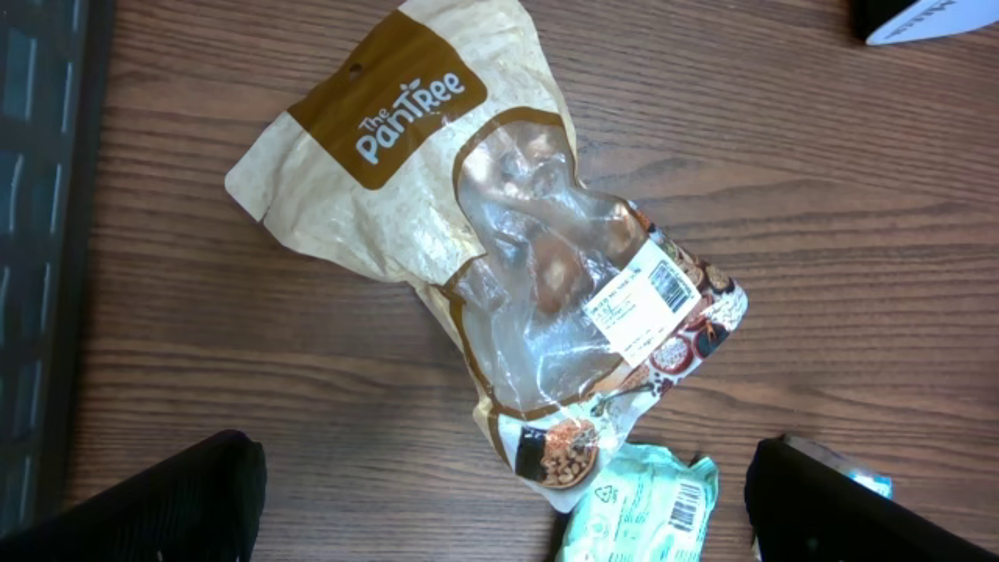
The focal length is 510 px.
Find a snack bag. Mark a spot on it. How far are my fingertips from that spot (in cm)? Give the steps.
Where the fingertips would meet: pixel (495, 461), depth ≈ 9.5 cm
Snack bag: pixel (403, 178), depth ≈ 19.9 cm
Forward = object depth - fingertip depth = 19.9 - 9.5 = 10.4 cm
Right of the fingertips ≈ -3.7 cm
Down from the fingertips ≈ -7.4 cm
Straight-line distance = √(forward² + right² + down²) = √(10.4² + (-3.7)² + (-7.4)²) = 13.3 cm
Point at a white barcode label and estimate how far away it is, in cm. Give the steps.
Position in the image: (640, 306)
Edges: (609, 339), (678, 267)
Size in pixels = √((678 - 609)² + (339 - 267)²) = 100 px
Actual size ≈ 4.7 cm
Depth = focal length × actual size / size in pixels = 510 × 4.7 / 100 = 24.0 cm
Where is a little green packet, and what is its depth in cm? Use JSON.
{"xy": [647, 505], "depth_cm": 25.8}
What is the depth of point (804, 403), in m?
0.296
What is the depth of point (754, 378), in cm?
28.8
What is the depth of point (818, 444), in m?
0.297
